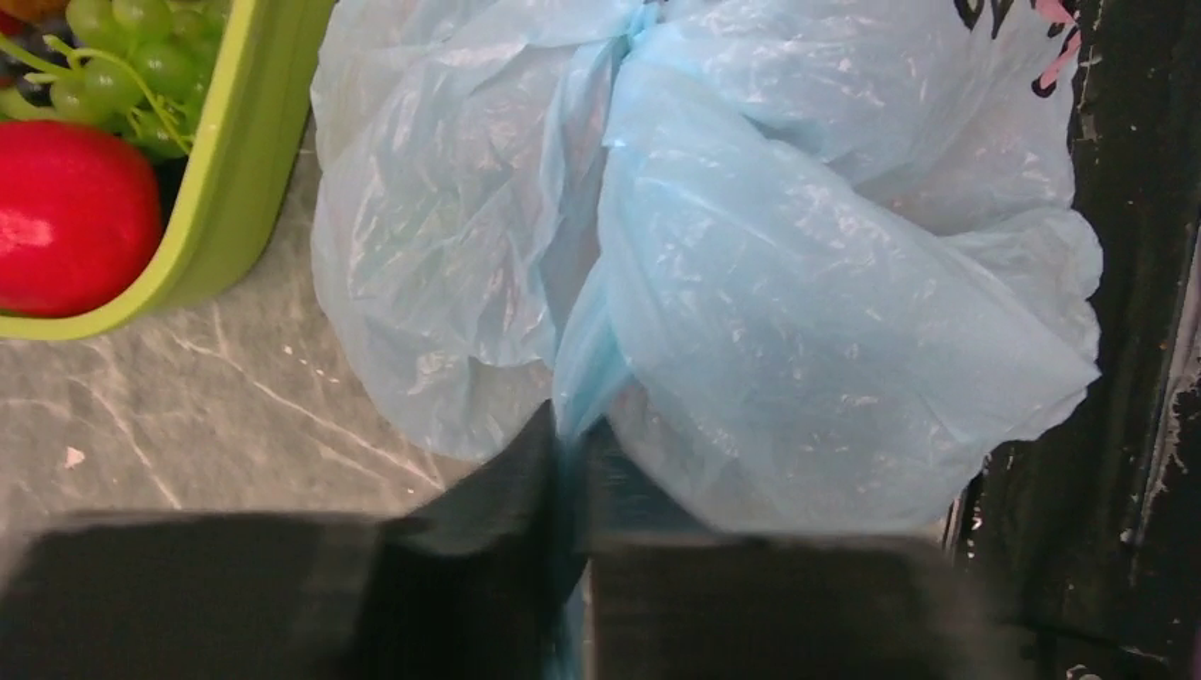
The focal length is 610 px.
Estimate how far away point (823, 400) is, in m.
0.113
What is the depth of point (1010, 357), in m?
0.105
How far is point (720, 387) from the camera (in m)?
0.115
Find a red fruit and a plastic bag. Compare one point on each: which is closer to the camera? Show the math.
Red fruit: at (57, 213), depth: about 21.8 cm
Plastic bag: at (792, 312), depth: about 10.8 cm
Depths: 10.8 < 21.8
Closer: plastic bag
